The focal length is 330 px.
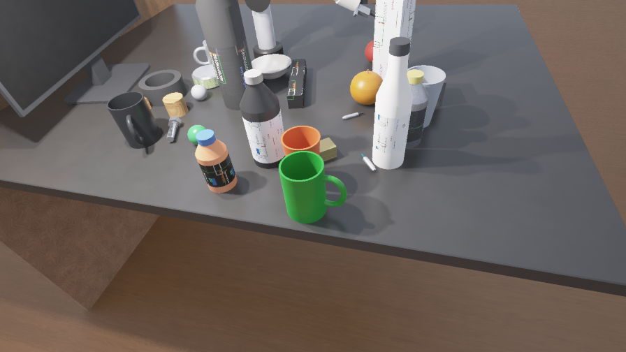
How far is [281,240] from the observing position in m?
1.438

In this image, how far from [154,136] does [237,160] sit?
213 millimetres

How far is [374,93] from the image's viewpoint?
74.4 cm

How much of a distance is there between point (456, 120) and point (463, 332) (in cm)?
78.2

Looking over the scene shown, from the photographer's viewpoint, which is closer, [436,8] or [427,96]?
[427,96]

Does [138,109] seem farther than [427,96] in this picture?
Yes

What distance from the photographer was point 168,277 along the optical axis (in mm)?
1351

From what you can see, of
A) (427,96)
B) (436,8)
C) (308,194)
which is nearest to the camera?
(308,194)

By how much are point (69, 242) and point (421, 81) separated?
1257 millimetres

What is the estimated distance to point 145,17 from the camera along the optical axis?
4.475 ft

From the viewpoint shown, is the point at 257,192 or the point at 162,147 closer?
the point at 257,192

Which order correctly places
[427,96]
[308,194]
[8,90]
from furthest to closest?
[8,90] > [427,96] > [308,194]

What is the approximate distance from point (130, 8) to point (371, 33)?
0.785 meters

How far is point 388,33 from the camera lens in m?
0.752

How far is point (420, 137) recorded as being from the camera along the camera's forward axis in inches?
26.21

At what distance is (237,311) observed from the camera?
4.025 ft

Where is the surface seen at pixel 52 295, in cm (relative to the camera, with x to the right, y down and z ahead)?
(-104.7, 48.2, 133.2)

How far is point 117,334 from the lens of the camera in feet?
3.937

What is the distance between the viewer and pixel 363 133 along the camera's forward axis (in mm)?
712

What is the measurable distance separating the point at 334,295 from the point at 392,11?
3.164ft

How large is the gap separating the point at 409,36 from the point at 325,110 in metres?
0.264

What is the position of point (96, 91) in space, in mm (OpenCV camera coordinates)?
(-606, -238, 927)

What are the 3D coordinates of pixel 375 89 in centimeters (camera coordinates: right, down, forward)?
(14.0, -19.3, 73.9)
